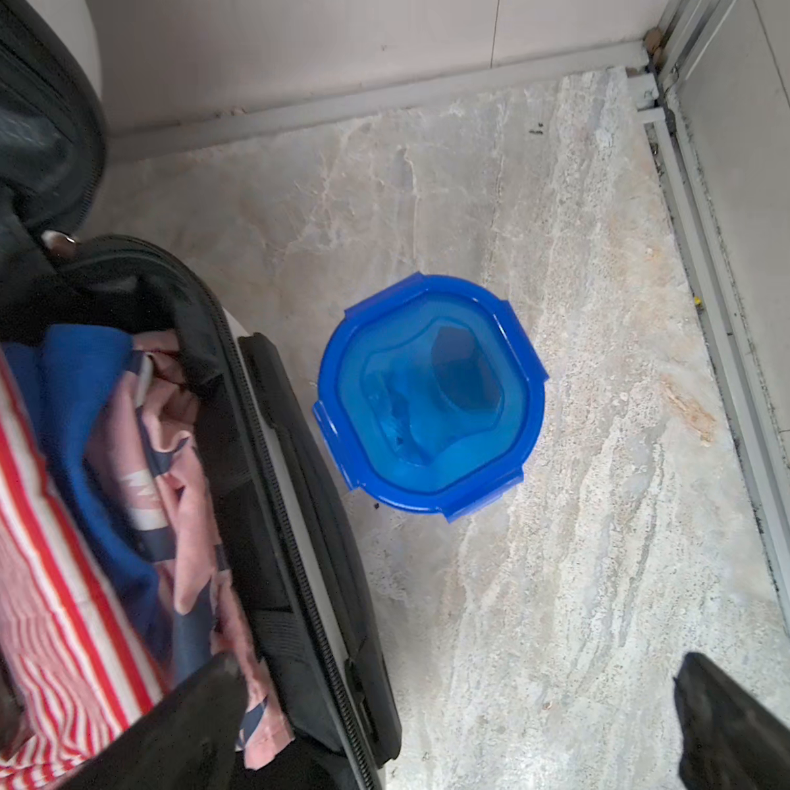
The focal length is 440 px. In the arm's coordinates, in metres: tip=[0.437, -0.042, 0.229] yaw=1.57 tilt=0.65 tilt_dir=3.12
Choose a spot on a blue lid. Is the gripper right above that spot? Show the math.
Blue lid: at (430, 395)
Spot straight below the gripper: (440, 563)
Offset right in the picture ≈ -0.004 m
Offset up in the picture ≈ 0.078 m
Picture right, in the arm's axes = (cos(yaw), sin(yaw)) = (cos(1.57), sin(1.57)) = (0.001, 1.000)
Picture up, in the arm's axes = (-sin(yaw), cos(yaw)) = (-1.000, 0.001)
Move = offset right × picture right + offset up × picture up = -0.004 × (0.001, 1.000) + 0.078 × (-1.000, 0.001) = (-0.078, -0.004) m
Goal = tip + move = (0.437, -0.042) + (-0.078, -0.004) = (0.359, -0.046) m
Length of the move = √((-0.078)² + (-0.004)²) = 0.078 m
Lined up (within 0.02 m)? 0.078 ≥ 0.02, so no
